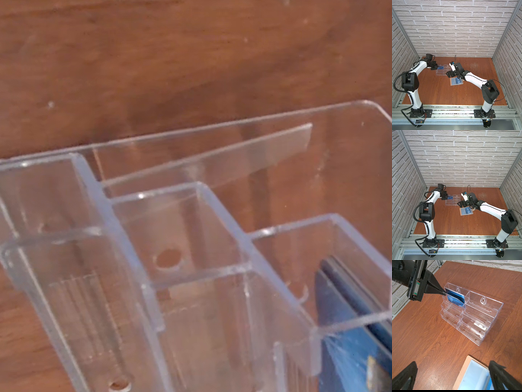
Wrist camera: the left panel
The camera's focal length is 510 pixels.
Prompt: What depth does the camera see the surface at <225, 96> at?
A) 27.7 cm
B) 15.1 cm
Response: B) 15.1 cm

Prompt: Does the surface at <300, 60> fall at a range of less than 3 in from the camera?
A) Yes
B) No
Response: B) No

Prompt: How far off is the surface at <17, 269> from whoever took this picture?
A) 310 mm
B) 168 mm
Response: B) 168 mm

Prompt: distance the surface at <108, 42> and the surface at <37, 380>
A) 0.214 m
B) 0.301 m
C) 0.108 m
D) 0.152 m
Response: C) 0.108 m

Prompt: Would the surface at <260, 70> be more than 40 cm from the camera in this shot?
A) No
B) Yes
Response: A) No

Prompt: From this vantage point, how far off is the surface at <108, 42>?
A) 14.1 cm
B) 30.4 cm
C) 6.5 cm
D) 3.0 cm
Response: A) 14.1 cm

